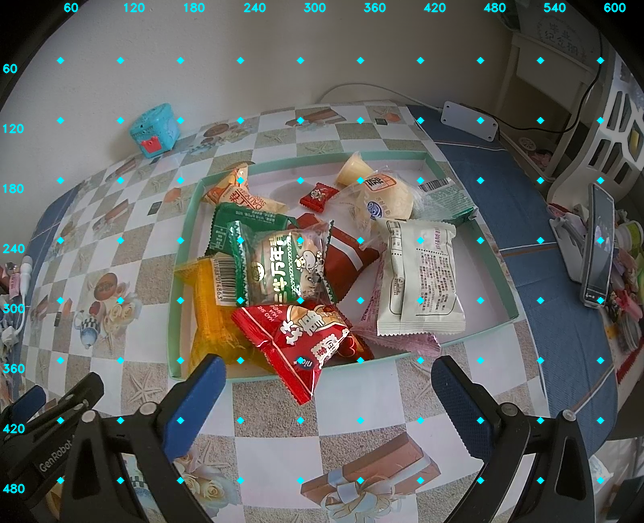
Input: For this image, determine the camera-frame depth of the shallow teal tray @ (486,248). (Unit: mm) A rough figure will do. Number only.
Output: 206
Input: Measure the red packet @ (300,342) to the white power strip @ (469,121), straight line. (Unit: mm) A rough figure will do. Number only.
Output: 510
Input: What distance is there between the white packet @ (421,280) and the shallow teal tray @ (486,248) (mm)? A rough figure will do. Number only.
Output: 117
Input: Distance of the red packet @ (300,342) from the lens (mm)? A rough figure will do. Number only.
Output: 147
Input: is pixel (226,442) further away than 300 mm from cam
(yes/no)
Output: no
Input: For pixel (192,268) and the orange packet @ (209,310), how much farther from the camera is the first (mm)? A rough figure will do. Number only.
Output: 27
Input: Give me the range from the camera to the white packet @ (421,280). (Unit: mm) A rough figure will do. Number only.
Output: 149
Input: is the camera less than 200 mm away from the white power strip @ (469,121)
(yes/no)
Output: no
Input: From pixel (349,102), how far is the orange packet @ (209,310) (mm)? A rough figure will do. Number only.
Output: 461
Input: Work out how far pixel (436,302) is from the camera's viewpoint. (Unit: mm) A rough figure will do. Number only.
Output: 149
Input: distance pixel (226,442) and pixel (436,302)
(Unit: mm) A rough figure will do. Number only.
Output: 189
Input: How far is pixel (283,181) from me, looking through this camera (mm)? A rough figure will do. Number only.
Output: 284
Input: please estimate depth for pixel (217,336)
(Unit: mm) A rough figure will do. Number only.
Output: 158
